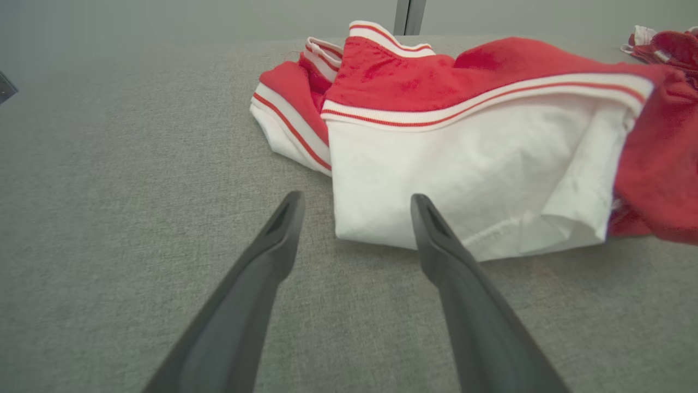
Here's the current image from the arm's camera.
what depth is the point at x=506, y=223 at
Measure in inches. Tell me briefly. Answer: Estimated at 5 in.
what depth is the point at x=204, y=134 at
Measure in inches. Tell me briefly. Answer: Estimated at 8 in.
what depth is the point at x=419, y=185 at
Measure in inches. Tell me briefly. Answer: Estimated at 5 in.
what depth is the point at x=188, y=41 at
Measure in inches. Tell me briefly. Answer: Estimated at 24 in.
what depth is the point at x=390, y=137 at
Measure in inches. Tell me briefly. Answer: Estimated at 6 in.
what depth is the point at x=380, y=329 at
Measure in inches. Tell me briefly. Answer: Estimated at 5 in.
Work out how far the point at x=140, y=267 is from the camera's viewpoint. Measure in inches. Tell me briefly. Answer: Depth: 5 in.
